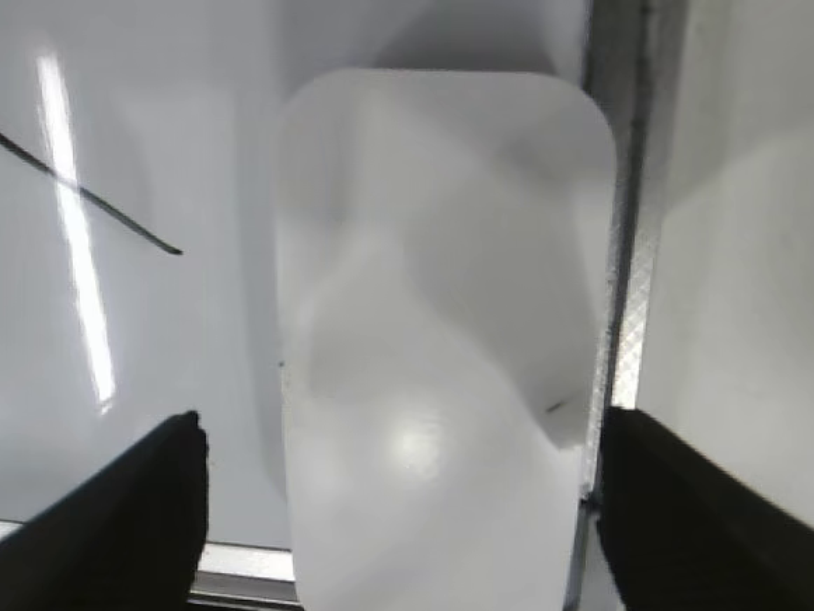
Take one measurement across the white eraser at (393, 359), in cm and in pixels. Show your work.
True size: about 6.1 cm
Endpoints: (284, 357), (597, 365)
Size in the image = sqrt((597 - 284)^2 + (365 - 357)^2) = 313 px
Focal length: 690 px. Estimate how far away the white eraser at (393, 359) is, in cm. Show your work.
Depth = focal length * true size / size in the image = 690 * 6.1 / 313 = 13.4 cm
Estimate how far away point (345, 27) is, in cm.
14.3
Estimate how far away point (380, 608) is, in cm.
16.2
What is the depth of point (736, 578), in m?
0.08
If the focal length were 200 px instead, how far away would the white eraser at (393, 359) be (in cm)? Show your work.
Depth = focal length * true size / size in the image = 200 * 6.1 / 313 = 3.9 cm
